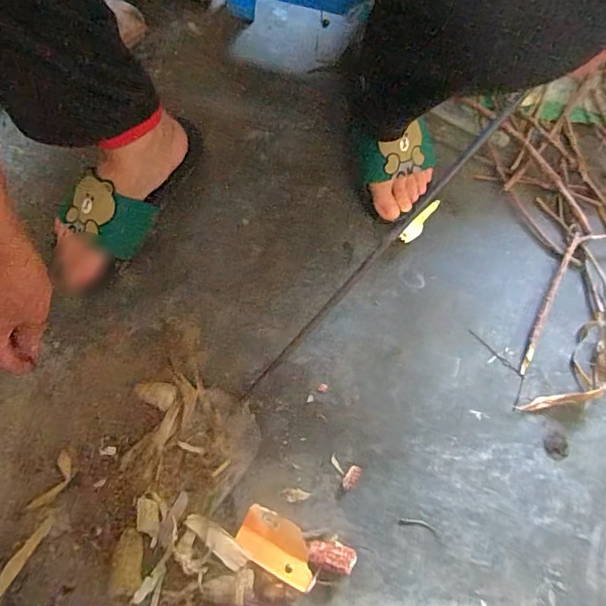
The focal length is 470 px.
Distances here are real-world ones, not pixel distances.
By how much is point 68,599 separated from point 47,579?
2.8 centimetres

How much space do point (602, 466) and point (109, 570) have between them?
515 mm

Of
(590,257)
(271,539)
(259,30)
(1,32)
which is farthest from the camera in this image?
(259,30)

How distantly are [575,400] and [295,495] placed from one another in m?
0.33

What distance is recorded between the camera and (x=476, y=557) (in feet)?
1.63

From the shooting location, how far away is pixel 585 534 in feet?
1.66

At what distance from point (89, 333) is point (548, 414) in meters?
0.52

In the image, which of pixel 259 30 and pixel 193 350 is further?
pixel 259 30

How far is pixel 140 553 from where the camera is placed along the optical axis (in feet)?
1.54

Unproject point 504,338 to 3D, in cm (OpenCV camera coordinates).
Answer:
(23.2, 4.0, 55.3)

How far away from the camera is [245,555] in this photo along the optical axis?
467 millimetres

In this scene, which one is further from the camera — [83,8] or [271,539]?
[271,539]

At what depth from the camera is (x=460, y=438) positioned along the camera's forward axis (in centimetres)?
52.4

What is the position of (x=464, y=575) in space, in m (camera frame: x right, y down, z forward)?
(0.160, 0.269, 0.491)

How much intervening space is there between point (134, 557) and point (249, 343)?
0.763 feet

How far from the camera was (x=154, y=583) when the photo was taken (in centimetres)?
46.5

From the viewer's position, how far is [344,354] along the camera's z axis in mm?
539

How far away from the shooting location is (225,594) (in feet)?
1.47

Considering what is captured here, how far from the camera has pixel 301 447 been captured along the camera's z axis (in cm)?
51.3

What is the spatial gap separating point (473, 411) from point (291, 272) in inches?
10.16

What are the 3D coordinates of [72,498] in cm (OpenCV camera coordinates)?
(-23.2, 19.4, 48.6)

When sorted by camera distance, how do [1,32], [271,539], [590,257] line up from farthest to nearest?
[590,257]
[271,539]
[1,32]

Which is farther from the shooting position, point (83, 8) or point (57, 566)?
point (57, 566)
